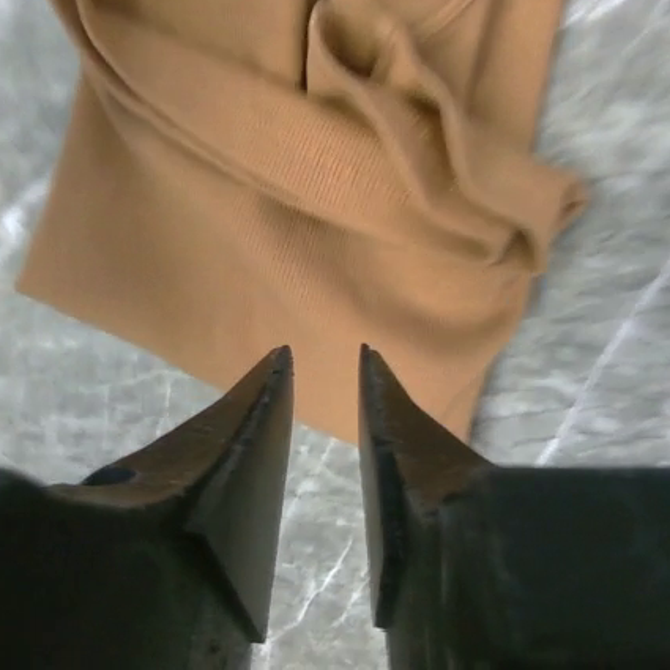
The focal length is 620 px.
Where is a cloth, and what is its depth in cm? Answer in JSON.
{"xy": [298, 169], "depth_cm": 21.1}
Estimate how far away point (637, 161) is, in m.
0.210
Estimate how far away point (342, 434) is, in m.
0.243
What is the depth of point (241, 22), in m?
0.221
